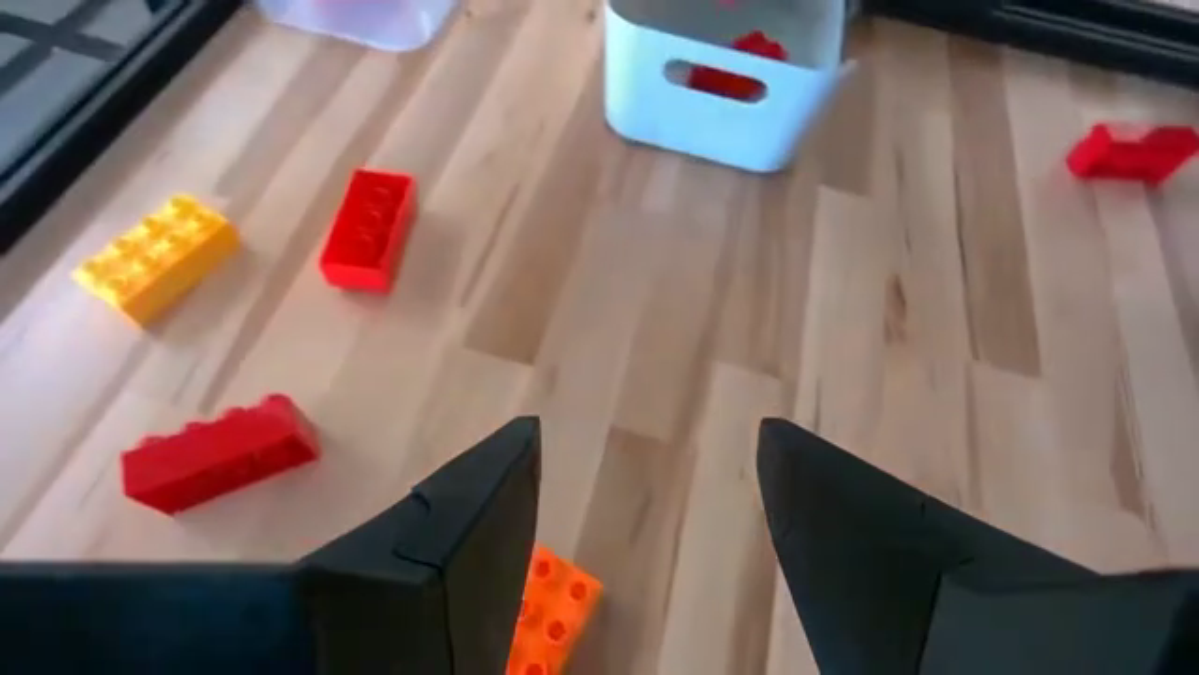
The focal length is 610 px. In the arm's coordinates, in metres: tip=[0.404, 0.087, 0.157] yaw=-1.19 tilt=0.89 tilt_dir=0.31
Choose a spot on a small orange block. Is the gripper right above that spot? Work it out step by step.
Small orange block: pixel (553, 610)
Going straight down, the gripper lands at: (603, 588)
Offset right in the picture ≈ -0.020 m
Offset up in the picture ≈ -0.008 m
Picture right, in the arm's axes = (cos(yaw), sin(yaw)) = (cos(-1.19), sin(-1.19)) = (0.372, -0.928)
Picture up, in the arm's axes = (-sin(yaw), cos(yaw)) = (0.928, 0.372)
Move = offset right × picture right + offset up × picture up = -0.020 × (0.372, -0.928) + (-0.008) × (0.928, 0.372) = (-0.015, 0.016) m
Target = tip + move = (0.404, 0.087) + (-0.015, 0.016) = (0.389, 0.103) m
Distance to move = √((-0.015)² + 0.016²) = 0.022 m
Lined up (within 0.02 m)? 0.022 ≥ 0.02, so no
